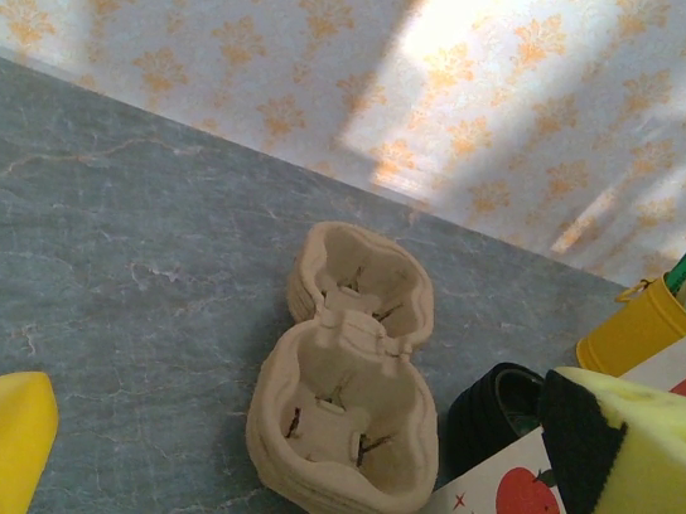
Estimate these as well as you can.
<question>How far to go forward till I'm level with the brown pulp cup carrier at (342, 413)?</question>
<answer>Close to 16.1 centimeters.</answer>
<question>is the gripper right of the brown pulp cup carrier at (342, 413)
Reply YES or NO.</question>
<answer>NO</answer>
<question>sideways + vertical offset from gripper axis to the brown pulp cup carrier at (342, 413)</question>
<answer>Move 3.2 centimeters right and 18.3 centimeters down.</answer>
